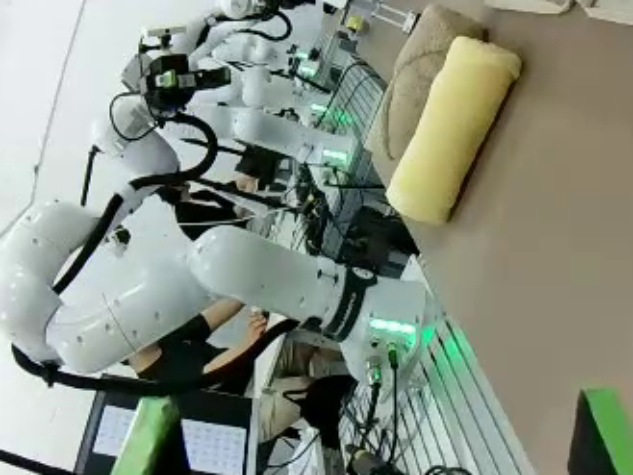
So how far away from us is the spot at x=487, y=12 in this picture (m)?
It's roughly 0.894 m from the lens.
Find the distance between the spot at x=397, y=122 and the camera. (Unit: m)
I'd estimate 0.894 m.
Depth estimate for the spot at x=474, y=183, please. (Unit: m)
I'd estimate 0.751 m.
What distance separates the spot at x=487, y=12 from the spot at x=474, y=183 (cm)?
I'd say 29.1 cm.
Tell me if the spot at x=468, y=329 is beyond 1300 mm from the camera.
No
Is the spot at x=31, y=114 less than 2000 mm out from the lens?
No
